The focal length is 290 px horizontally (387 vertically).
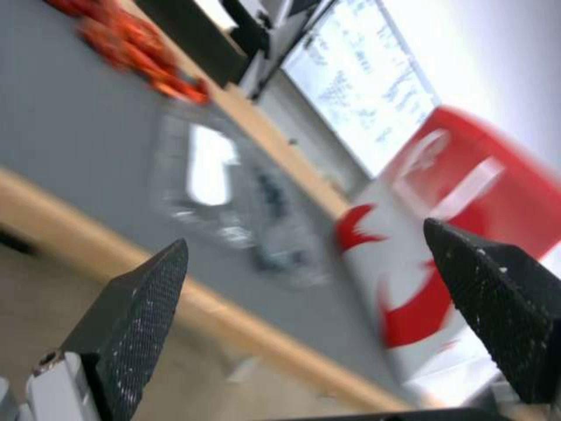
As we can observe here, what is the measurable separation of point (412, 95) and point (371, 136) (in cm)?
50.6

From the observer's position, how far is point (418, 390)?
0.448 metres

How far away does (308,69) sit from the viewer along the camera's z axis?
2.666 m

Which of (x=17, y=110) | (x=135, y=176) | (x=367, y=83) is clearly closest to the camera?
(x=17, y=110)

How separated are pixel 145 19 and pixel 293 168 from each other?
0.420 m

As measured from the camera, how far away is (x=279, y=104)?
3.007 meters

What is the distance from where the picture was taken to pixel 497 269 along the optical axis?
0.079 metres

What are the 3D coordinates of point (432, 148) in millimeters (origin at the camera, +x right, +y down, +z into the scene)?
(249, -81, 466)

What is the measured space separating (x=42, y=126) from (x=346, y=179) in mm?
3495

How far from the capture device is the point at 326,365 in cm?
31.0

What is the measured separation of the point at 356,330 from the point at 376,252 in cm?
11.7

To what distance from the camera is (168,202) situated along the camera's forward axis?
0.881 ft

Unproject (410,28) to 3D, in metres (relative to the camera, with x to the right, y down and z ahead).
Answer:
(1.217, -1.303, 2.648)

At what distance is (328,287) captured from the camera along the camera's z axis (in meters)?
0.452

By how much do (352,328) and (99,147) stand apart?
1.184ft

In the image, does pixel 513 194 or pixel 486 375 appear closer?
pixel 513 194

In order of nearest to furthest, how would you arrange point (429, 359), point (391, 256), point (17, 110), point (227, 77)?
1. point (17, 110)
2. point (429, 359)
3. point (391, 256)
4. point (227, 77)

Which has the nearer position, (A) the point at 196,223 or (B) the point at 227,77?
(A) the point at 196,223

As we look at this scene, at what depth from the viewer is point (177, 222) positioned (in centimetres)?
26.1

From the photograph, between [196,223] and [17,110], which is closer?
[17,110]

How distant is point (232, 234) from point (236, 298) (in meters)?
0.076

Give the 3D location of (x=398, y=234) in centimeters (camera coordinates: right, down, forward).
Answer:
(19.8, 2.6, 47.8)

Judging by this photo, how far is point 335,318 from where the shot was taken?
1.307ft
